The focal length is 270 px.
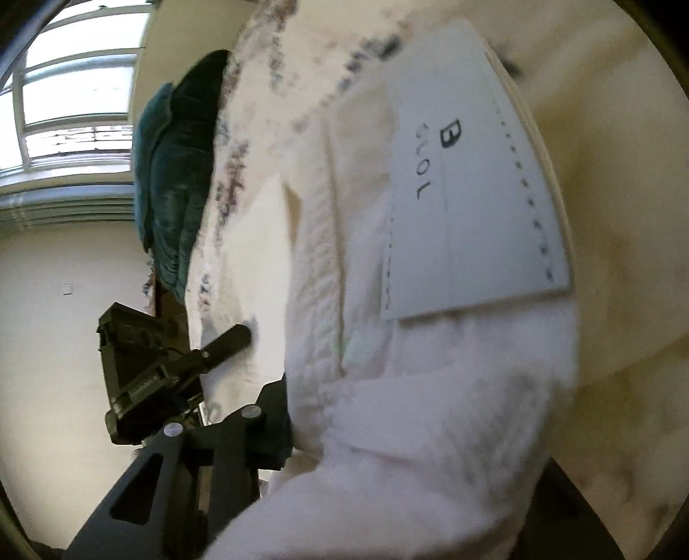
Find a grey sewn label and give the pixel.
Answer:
[469, 194]

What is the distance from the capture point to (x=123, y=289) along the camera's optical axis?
167.2 centimetres

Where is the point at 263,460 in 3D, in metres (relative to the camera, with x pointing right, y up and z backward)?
(-0.023, -0.050, -0.065)

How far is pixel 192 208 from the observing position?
2.538ft

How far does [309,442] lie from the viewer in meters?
0.075

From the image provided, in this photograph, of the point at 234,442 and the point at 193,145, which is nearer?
the point at 234,442

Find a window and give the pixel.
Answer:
[64, 86]

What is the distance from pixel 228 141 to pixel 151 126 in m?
0.408

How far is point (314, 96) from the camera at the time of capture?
20.1 centimetres

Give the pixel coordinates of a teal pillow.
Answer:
(176,185)

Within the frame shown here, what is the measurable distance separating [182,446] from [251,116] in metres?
0.458

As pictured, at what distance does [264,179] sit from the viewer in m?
0.283

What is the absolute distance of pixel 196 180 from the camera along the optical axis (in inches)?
27.77

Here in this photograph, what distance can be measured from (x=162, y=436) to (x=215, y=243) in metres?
0.488

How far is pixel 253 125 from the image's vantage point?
1.113 ft

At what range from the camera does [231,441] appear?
65 mm

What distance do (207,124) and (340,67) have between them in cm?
77.2

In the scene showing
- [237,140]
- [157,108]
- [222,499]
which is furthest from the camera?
[157,108]

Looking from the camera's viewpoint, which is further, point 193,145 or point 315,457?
point 193,145

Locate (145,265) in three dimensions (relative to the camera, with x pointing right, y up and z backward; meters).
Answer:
(-1.696, 0.236, -1.827)

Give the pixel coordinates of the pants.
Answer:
(344, 258)
